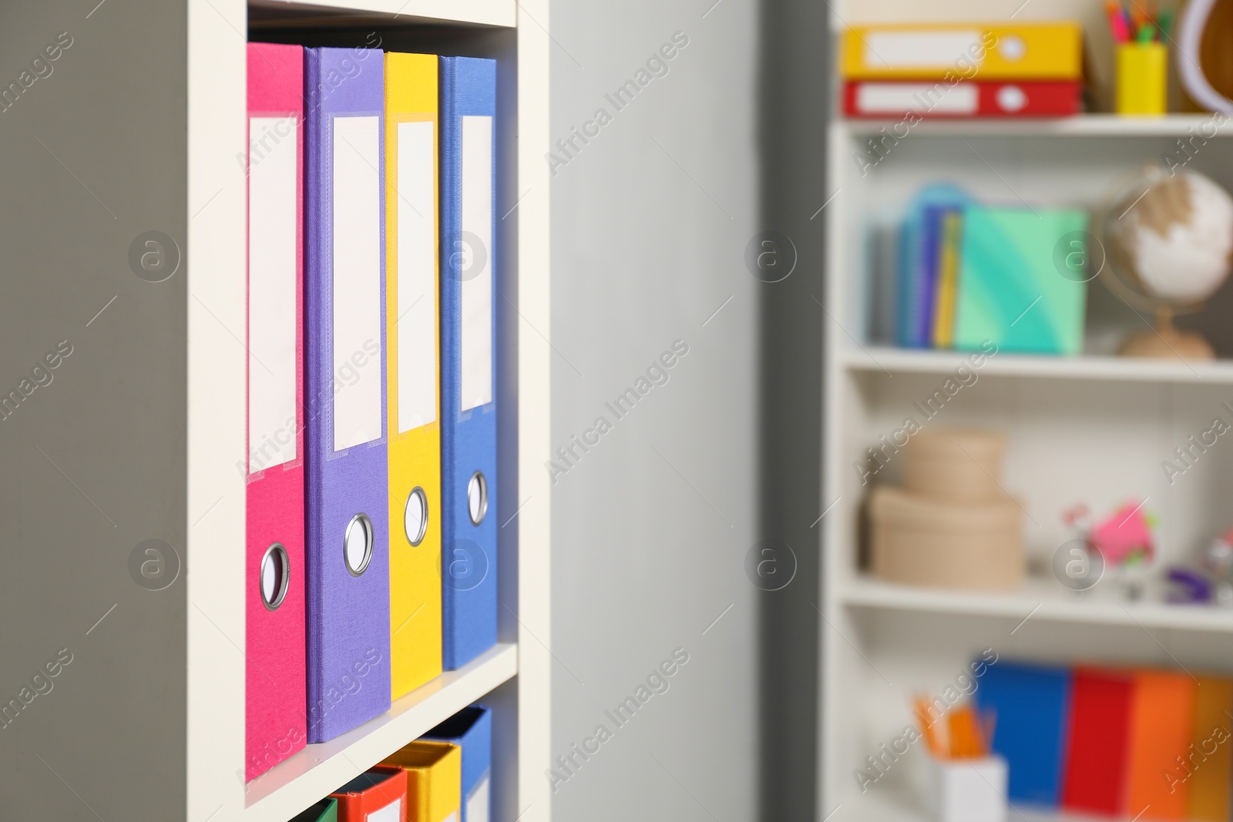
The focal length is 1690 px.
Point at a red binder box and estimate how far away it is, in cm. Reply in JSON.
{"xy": [959, 98], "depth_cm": 188.8}
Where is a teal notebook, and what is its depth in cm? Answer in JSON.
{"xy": [1020, 281], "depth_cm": 201.8}
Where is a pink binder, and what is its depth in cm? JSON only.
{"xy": [273, 403], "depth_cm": 78.6}
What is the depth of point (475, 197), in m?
0.940
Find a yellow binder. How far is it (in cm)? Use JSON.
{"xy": [414, 374], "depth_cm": 89.4}
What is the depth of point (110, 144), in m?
0.709
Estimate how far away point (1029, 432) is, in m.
2.207
